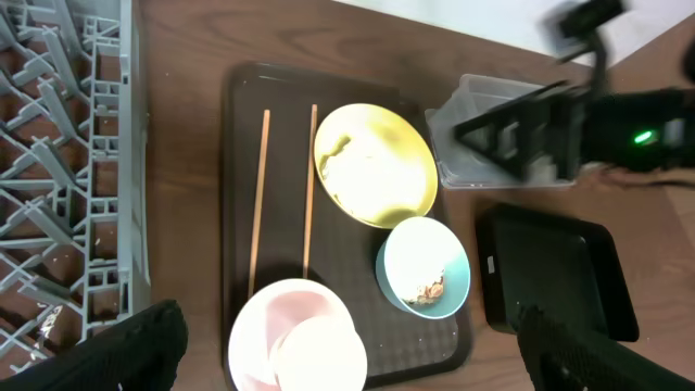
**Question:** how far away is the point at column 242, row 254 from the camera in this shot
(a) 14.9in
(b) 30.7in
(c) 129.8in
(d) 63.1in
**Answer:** a

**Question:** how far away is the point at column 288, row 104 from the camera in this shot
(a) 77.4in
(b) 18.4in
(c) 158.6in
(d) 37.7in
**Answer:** b

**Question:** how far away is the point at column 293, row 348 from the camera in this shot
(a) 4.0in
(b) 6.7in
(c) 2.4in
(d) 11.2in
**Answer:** d

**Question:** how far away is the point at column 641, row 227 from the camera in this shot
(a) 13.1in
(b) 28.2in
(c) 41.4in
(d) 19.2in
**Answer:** b

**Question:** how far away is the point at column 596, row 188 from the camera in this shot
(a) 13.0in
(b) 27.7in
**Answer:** b

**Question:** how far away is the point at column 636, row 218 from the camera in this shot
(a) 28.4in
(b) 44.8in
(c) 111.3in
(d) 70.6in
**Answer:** a

